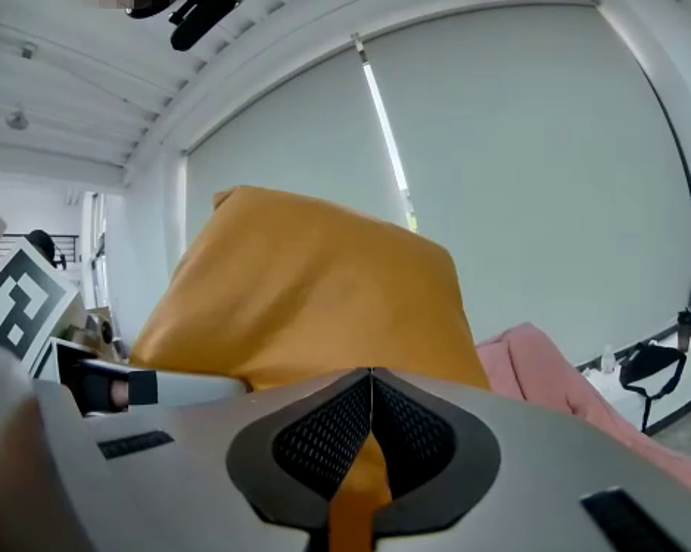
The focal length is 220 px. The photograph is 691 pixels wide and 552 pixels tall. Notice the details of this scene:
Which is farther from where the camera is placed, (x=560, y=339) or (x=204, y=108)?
(x=204, y=108)

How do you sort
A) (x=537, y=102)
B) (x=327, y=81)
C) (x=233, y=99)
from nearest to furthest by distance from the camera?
(x=537, y=102) → (x=327, y=81) → (x=233, y=99)

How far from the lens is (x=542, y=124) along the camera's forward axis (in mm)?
641

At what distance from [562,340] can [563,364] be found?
38.5cm

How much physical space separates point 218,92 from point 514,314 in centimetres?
226.1

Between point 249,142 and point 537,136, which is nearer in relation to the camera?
point 537,136

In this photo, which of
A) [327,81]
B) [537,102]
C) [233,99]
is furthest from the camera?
[233,99]

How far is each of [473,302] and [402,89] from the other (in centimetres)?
111.5

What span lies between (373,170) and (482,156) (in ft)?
1.678

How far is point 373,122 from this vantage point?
97.5cm

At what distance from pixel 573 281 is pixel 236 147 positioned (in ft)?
6.923

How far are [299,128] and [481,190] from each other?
3.453 feet

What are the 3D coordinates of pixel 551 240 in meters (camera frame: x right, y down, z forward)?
(0.858, -0.136, 0.694)

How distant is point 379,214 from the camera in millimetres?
1001

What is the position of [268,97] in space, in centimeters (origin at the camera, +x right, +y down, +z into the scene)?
(-56.5, -120.5, 125.2)

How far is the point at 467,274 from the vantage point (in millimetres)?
854

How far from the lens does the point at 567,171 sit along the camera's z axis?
627mm

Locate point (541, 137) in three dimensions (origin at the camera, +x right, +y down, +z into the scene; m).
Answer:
(0.860, -0.615, 0.656)

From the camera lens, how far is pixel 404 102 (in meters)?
0.900

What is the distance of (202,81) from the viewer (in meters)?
1.133

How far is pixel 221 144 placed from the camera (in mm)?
1451

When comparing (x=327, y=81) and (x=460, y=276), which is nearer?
(x=460, y=276)

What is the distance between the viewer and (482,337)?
842 millimetres
